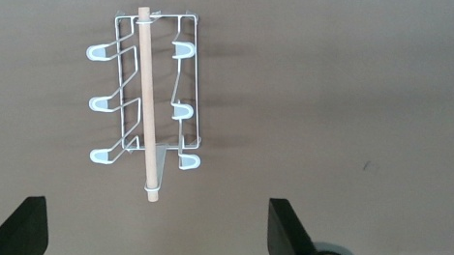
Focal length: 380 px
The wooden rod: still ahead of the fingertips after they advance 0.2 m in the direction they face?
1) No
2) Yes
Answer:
2)
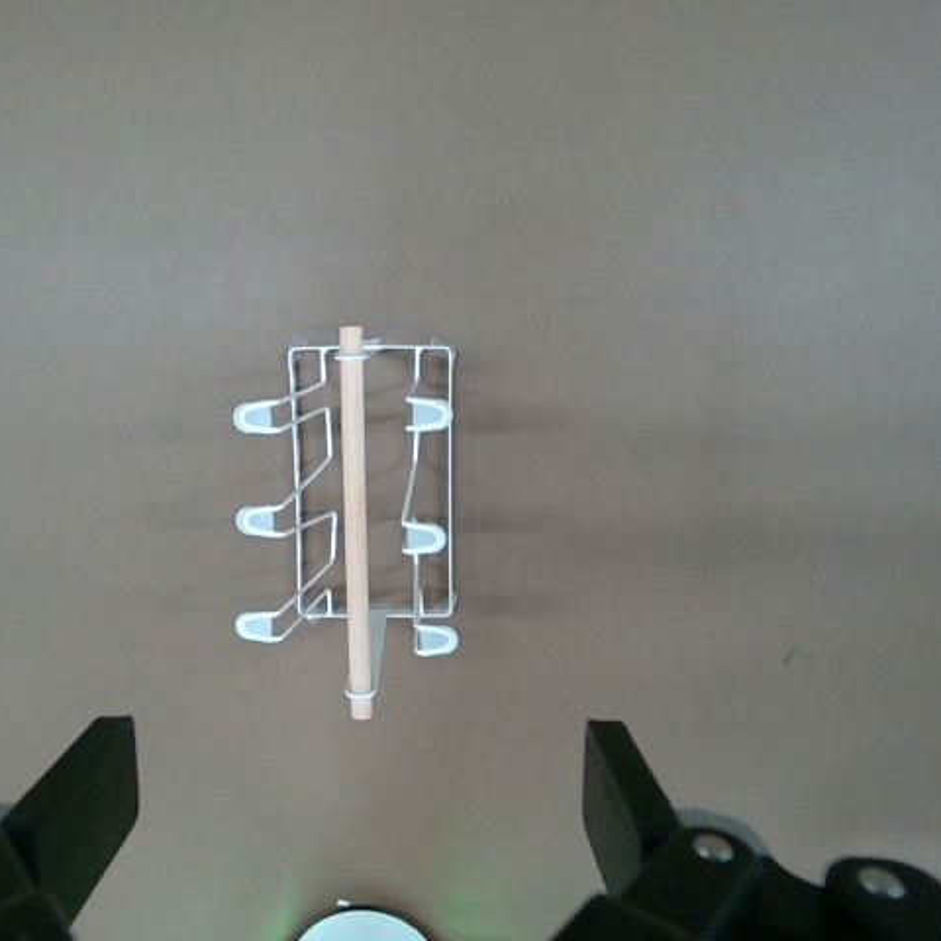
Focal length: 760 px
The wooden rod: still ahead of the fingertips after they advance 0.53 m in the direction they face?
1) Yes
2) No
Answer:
2)
